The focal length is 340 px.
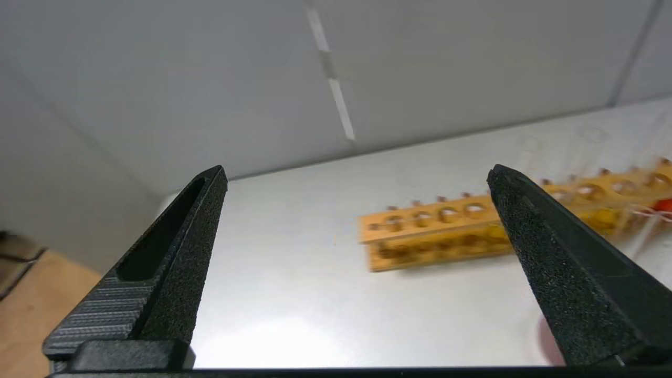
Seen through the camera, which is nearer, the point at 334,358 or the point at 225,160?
the point at 334,358

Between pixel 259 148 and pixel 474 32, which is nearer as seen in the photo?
pixel 474 32

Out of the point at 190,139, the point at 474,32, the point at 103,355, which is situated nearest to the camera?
the point at 103,355

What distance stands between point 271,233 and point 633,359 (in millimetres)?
513

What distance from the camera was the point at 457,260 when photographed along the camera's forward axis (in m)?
0.431

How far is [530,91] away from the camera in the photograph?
503 millimetres

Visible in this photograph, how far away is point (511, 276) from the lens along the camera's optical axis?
407mm

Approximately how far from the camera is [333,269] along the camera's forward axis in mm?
480

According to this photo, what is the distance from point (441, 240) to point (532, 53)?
0.929 ft

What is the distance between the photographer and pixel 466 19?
1.402ft

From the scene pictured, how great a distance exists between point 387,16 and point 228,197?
0.408 metres

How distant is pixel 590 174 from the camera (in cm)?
46.1

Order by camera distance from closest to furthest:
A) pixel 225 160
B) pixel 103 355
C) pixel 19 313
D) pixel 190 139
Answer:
pixel 103 355
pixel 190 139
pixel 225 160
pixel 19 313

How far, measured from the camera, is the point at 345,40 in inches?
17.72

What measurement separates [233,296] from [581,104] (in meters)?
0.603

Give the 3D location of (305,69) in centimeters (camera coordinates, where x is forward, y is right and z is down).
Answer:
(48.2, -3.8, -16.7)

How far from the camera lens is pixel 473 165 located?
1.719 feet

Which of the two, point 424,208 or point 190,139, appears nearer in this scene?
point 424,208

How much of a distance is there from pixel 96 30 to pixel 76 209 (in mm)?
444

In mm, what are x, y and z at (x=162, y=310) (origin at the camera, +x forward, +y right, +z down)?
(75, -38, 28)

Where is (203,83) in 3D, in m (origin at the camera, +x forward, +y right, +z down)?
(0.492, -0.188, -0.150)

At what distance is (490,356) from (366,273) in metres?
0.171

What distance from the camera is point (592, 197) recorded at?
36.1cm
